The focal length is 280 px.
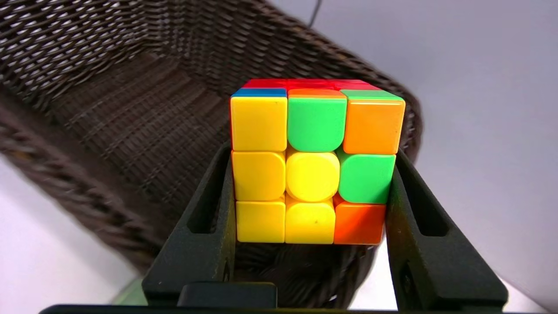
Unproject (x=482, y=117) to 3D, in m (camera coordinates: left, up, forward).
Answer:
(-0.141, 0.029, 0.196)

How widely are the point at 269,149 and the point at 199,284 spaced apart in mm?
54

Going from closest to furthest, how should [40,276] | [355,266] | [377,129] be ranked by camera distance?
[377,129], [355,266], [40,276]

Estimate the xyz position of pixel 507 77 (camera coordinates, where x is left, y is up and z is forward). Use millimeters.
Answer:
(-141, 51, 174)

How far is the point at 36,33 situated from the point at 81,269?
0.176 m

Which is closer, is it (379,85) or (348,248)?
(348,248)

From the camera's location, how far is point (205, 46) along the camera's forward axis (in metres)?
0.269

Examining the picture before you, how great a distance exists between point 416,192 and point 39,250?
0.753ft

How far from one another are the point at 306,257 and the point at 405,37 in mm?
160

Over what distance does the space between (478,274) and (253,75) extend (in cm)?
23.0

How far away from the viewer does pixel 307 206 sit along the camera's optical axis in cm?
11.2

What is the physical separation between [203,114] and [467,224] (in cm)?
26.6

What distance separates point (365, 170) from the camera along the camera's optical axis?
0.349 ft

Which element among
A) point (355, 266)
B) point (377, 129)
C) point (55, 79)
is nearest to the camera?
point (377, 129)

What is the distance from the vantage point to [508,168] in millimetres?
206

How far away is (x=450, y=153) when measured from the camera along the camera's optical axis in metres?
0.225

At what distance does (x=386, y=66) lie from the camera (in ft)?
0.696

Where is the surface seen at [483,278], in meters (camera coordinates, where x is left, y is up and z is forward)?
(-0.049, -0.029, 0.068)

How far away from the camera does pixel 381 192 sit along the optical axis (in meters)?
0.109

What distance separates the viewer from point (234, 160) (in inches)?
4.15

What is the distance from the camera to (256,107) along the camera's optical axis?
0.098 metres

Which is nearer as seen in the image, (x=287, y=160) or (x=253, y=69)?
(x=287, y=160)

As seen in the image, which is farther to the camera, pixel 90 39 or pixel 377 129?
pixel 90 39
